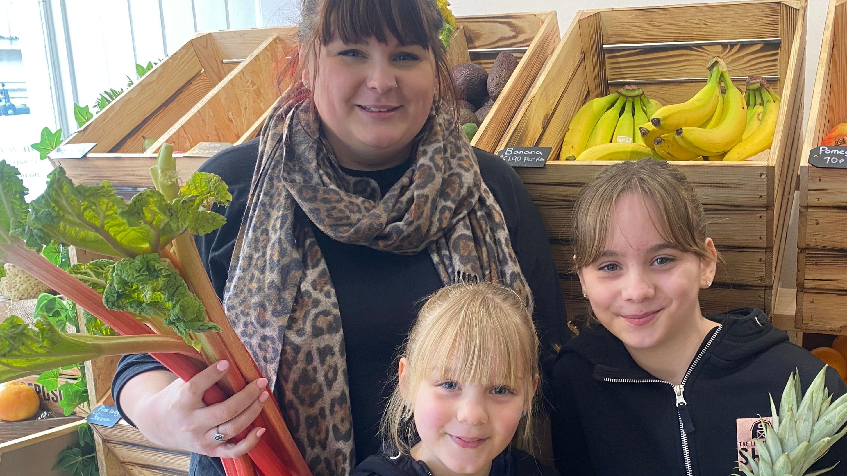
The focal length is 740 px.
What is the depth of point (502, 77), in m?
2.328
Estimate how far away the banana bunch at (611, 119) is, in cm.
219.5
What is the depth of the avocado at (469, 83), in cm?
236.1
